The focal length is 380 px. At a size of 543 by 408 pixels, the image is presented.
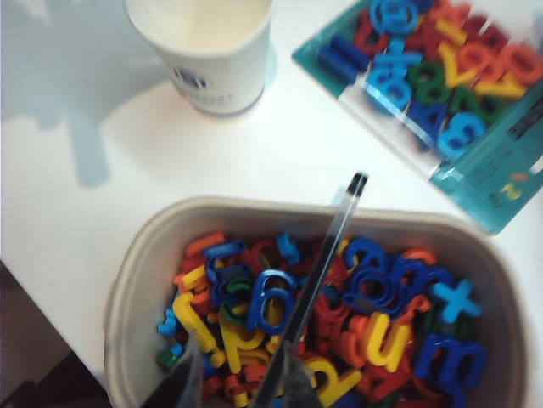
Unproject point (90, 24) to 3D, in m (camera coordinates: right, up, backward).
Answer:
(-0.137, 0.132, -0.286)

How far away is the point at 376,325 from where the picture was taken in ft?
0.61

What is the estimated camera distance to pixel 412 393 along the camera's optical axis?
194mm

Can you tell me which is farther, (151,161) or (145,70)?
(145,70)

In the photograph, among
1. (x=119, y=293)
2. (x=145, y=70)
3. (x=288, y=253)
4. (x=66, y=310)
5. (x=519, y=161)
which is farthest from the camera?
(x=145, y=70)

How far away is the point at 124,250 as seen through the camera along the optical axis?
236 mm

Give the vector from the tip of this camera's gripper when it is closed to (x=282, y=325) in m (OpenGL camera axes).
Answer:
(0.012, -0.022, -0.091)

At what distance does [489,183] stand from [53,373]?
289mm

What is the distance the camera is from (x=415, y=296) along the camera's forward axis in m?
0.20

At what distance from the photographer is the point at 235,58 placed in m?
0.18

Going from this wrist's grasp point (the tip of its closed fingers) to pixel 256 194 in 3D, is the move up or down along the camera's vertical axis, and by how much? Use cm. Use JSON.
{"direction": "up", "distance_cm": 4.3}

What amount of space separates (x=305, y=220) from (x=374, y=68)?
0.420 feet

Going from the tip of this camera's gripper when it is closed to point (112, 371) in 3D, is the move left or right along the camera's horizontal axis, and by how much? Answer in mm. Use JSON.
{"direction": "left", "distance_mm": 63}

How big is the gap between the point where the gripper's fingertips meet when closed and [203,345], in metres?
0.11

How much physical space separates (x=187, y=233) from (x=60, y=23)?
0.668ft

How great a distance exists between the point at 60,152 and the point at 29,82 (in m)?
0.06

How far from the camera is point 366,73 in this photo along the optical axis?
26.4 cm

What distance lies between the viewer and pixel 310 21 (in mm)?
283

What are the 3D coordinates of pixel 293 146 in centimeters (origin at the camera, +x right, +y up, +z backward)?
(1.2, 3.7, -25.4)

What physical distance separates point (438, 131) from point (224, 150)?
0.14 m

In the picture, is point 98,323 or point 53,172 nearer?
point 98,323

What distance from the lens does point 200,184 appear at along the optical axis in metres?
0.25

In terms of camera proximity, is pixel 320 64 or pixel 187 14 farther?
pixel 320 64

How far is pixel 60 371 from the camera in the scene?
0.23 meters

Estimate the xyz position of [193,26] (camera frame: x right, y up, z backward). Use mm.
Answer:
(-52, 110, -243)

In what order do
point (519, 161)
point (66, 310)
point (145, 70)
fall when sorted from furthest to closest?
point (145, 70)
point (519, 161)
point (66, 310)
